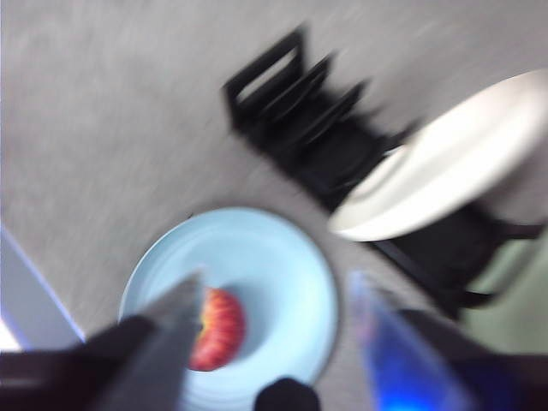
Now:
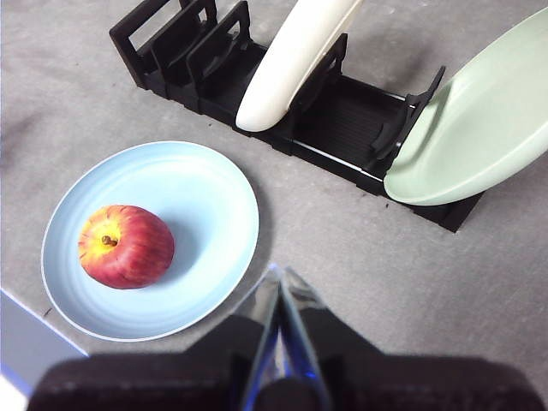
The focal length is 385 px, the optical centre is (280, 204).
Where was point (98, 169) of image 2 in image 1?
[184, 225]
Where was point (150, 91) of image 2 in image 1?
[242, 139]
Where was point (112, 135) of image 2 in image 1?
[199, 181]
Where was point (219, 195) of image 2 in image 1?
[295, 278]
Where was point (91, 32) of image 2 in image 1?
[191, 55]
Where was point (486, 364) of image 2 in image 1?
on the gripper
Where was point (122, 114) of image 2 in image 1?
[211, 159]
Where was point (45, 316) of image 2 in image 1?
hidden
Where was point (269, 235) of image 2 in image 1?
[337, 333]
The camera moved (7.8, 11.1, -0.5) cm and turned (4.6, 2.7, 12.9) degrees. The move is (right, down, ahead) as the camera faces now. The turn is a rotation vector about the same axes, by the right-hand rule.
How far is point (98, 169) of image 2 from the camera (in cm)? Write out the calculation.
In image 1: (184, 225)
Lens distortion: small
Without the rotation = (184, 225) rotated by (-4.6, -2.7, -12.9) degrees = (174, 280)
Disparity in y = 280 − 169 = 111 px
Pixels from centre = 280 − 204 = 76 px
Depth = (focal length × move down − pixels from centre × move ahead) / disparity = (385 × 11.1 − 76 × (-0.5)) / 111 = (4273.5 − (-38)) / 111 = 4311.5 / 111 = 38.8 cm
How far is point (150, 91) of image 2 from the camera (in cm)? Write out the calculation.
In image 1: (242, 139)
Lens distortion: small
Without the rotation = (242, 139) rotated by (-4.6, -2.7, -12.9) degrees = (214, 182)
Disparity in y = 182 − 91 = 91 px
Pixels from centre = 182 − 204 = -22 px
Depth = (focal length × move down − pixels from centre × move ahead) / disparity = (385 × 11.1 − (-22) × (-0.5)) / 91 = (4273.5 − 11) / 91 = 4262.5 / 91 = 46.8 cm
